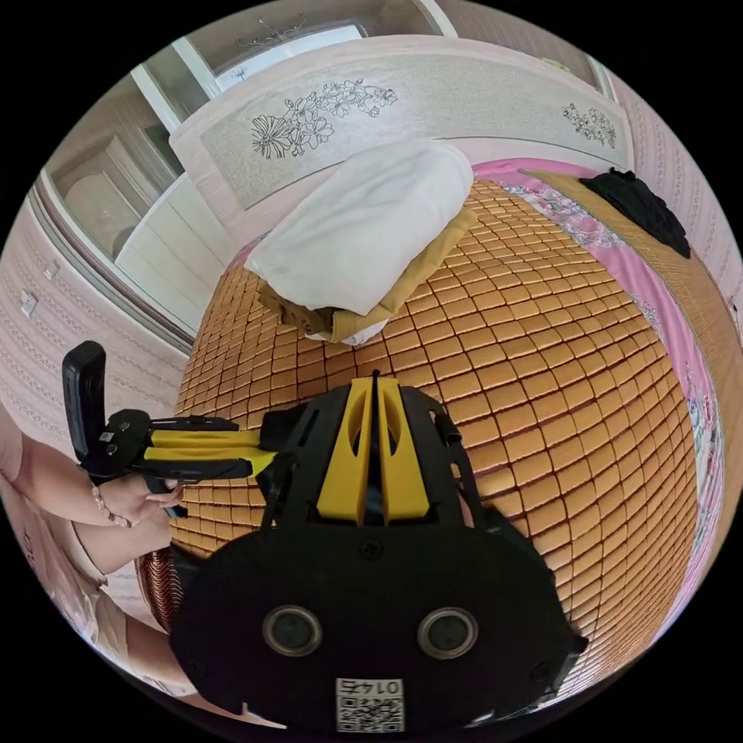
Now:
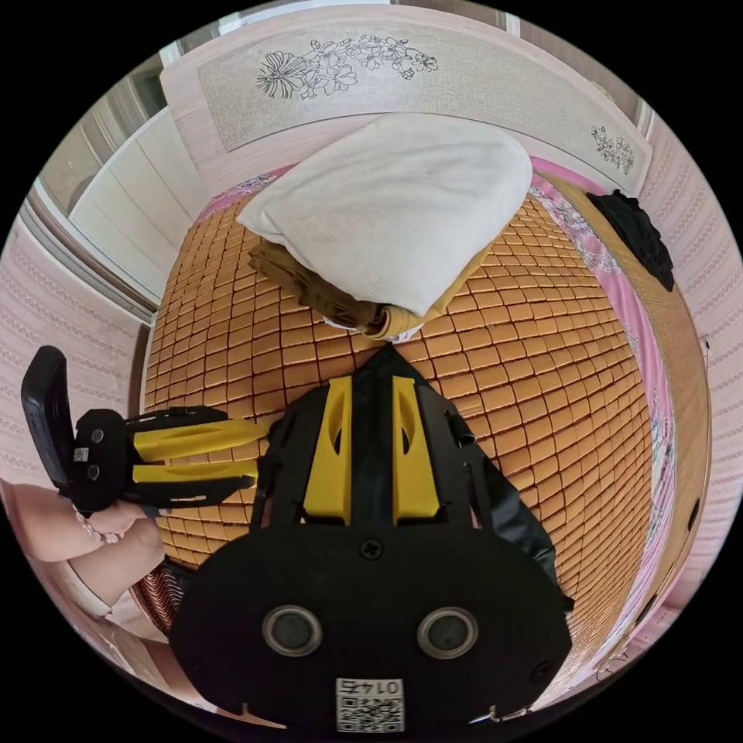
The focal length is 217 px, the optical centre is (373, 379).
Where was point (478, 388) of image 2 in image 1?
[436, 378]
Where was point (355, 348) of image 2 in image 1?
[327, 355]
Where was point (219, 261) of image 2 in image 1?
[240, 301]
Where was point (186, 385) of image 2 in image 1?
[206, 394]
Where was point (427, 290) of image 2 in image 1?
[357, 292]
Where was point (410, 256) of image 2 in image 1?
[339, 267]
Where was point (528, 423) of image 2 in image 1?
[500, 412]
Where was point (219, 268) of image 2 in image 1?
[239, 306]
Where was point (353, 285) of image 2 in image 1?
[301, 299]
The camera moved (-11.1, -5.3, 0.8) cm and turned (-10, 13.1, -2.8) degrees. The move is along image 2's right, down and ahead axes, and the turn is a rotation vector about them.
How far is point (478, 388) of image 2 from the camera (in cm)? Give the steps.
Same point in image 1: (436, 378)
Lens distortion: too large to triangulate
Estimated depth ≈ 24.6 cm
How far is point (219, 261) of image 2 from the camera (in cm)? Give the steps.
Same point in image 1: (240, 301)
Lens distortion: too large to triangulate
Estimated depth ≈ 33.0 cm
